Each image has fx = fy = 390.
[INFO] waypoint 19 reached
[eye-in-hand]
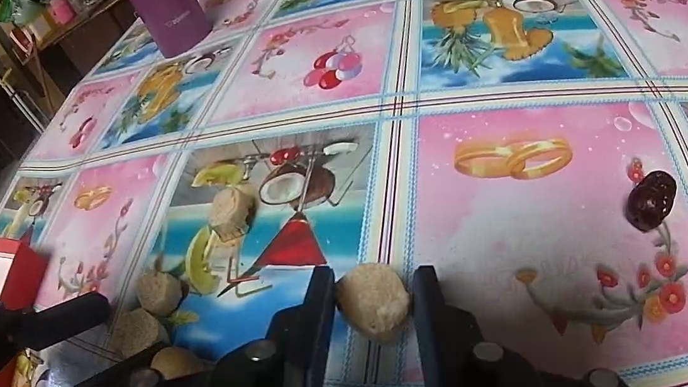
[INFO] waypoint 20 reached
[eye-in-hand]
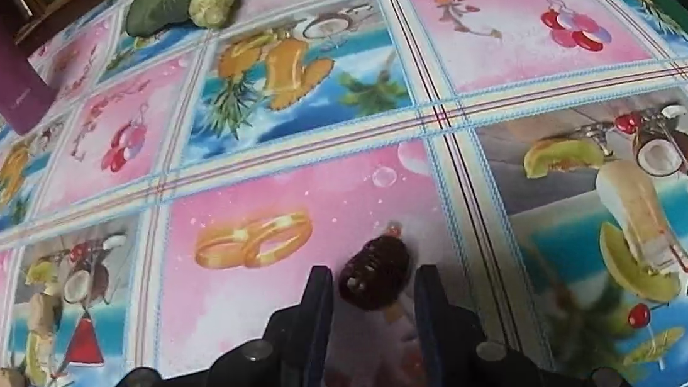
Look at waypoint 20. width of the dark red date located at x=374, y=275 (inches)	1.1
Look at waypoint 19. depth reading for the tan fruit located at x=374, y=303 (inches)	4.8
